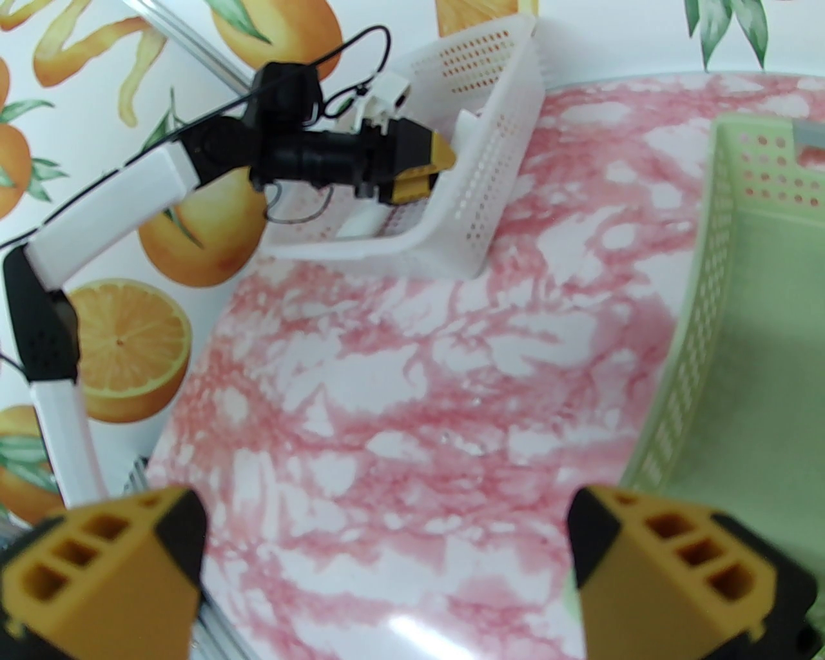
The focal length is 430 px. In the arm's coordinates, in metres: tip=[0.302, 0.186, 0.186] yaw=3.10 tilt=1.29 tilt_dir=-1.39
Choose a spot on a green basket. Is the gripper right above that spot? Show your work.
Green basket: pixel (735, 429)
Spot straight below the gripper: (582, 563)
Gap right in the picture ≈ 0.111 m
Gap up in the picture ≈ 0.043 m
Picture right, in the arm's axes = (cos(yaw), sin(yaw)) = (cos(3.10), sin(3.10)) = (-0.999, 0.042)
Picture up, in the arm's axes = (-sin(yaw), cos(yaw)) = (-0.042, -0.999)
Move = gap right * picture right + gap up * picture up = 0.111 * (-0.999, 0.042) + 0.043 * (-0.042, -0.999) = (-0.113, -0.038) m
Target = tip + move = (0.302, 0.186) + (-0.113, -0.038) = (0.189, 0.148) m
Distance to move = sqrt((-0.113)^2 + (-0.038)^2) = 0.119 m
Lined up (within 0.02 m)? 0.119 >= 0.02, so no
